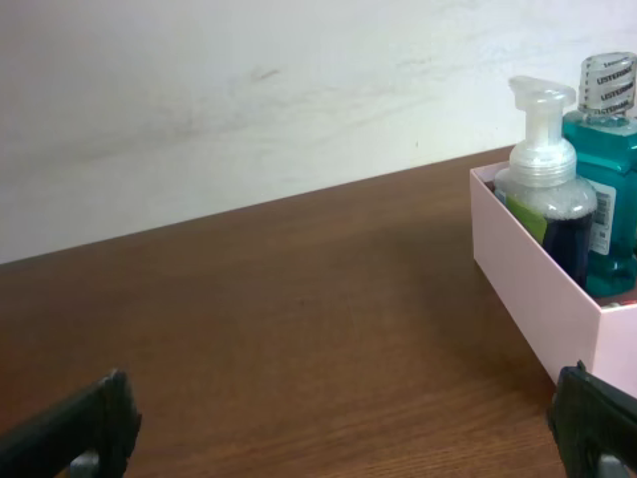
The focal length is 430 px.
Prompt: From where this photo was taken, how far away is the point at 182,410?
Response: The point at 182,410 is at a depth of 13.2 in.

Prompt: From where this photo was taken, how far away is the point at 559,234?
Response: The point at 559,234 is at a depth of 10.9 in.

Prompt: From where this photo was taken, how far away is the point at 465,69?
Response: The point at 465,69 is at a depth of 22.1 in.

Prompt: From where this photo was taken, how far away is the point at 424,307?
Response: The point at 424,307 is at a depth of 14.4 in.

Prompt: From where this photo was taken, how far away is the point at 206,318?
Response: The point at 206,318 is at a depth of 17.0 in.

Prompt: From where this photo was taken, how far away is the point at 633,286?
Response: The point at 633,286 is at a depth of 12.4 in.

